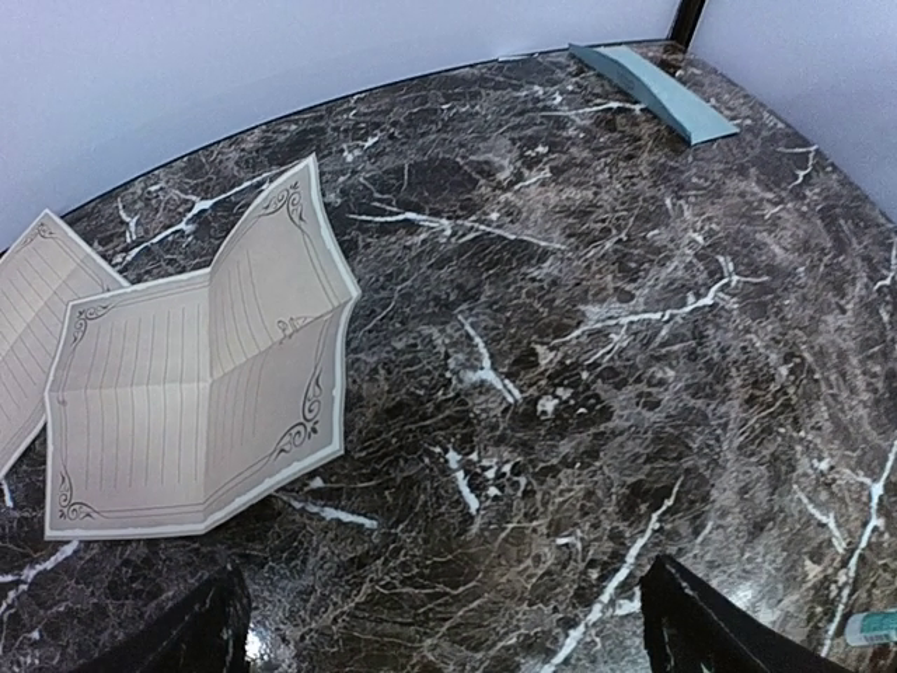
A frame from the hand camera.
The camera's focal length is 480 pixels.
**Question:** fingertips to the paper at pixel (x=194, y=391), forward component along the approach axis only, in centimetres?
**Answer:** Roughly 17.9 cm.

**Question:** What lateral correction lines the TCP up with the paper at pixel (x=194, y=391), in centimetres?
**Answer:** Around 15.9 cm left.

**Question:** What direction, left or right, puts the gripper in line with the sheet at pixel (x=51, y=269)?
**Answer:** Left, that's it.

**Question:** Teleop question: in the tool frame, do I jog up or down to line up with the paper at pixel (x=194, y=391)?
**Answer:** Shift down.

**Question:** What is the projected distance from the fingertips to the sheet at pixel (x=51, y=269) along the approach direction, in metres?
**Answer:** 0.245 m in the pointing direction.

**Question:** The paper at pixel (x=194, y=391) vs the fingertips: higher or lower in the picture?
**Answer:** In the picture, the paper at pixel (x=194, y=391) appears higher than the fingertips.

